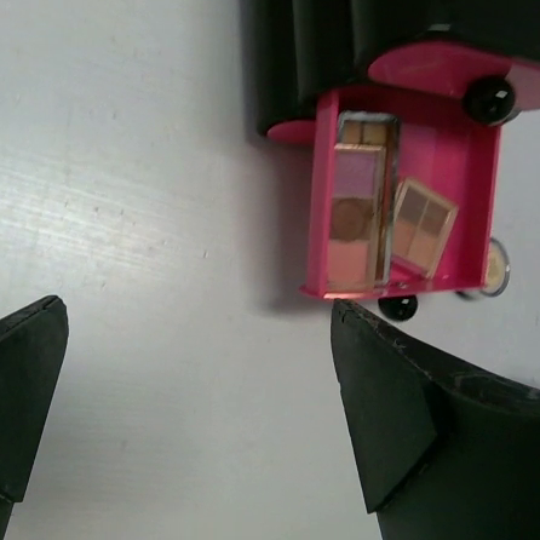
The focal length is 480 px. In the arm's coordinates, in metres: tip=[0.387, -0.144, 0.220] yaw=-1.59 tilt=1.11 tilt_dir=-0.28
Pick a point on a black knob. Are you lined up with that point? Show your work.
Black knob: pixel (490, 96)
Going straight down, the gripper lands at: (75, 320)
Error right in the picture ≈ 0.214 m
Error up in the picture ≈ 0.139 m
Picture right, in the arm's axes = (cos(yaw), sin(yaw)) = (cos(-1.59), sin(-1.59)) = (-0.019, -1.000)
Picture up, in the arm's axes = (-sin(yaw), cos(yaw)) = (1.000, -0.019)
Move = error right × picture right + error up × picture up = 0.214 × (-0.019, -1.000) + 0.139 × (1.000, -0.019) = (0.135, -0.217) m
Goal = tip + move = (0.387, -0.144) + (0.135, -0.217) = (0.522, -0.361) m
Length of the move = √(0.135² + (-0.217)²) = 0.256 m
Lined up (within 0.02 m)? 0.256 ≥ 0.02, so no
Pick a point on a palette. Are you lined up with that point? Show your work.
Palette: pixel (425, 214)
Going straight down, the gripper lands at: (75, 320)
Error right in the picture ≈ 0.264 m
Error up in the picture ≈ 0.089 m
Picture right, in the arm's axes = (cos(yaw), sin(yaw)) = (cos(-1.59), sin(-1.59)) = (-0.019, -1.000)
Picture up, in the arm's axes = (-sin(yaw), cos(yaw)) = (1.000, -0.019)
Move = error right × picture right + error up × picture up = 0.264 × (-0.019, -1.000) + 0.089 × (1.000, -0.019) = (0.084, -0.266) m
Goal = tip + move = (0.387, -0.144) + (0.084, -0.266) = (0.471, -0.410) m
Length of the move = √(0.084² + (-0.266)²) = 0.279 m
Lined up (within 0.02 m)? 0.279 ≥ 0.02, so no
